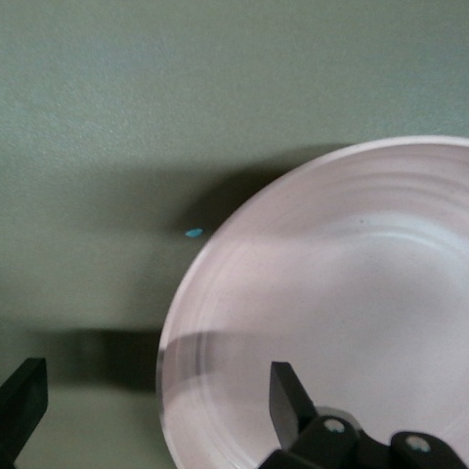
From the tips of the fingers, how far forward along the approach axis is the pale pink plate located at 350,274?
around 12mm
what correction lines the end effector up with the pale pink plate located at 350,274? horizontal and vertical
right by 87mm / up by 45mm
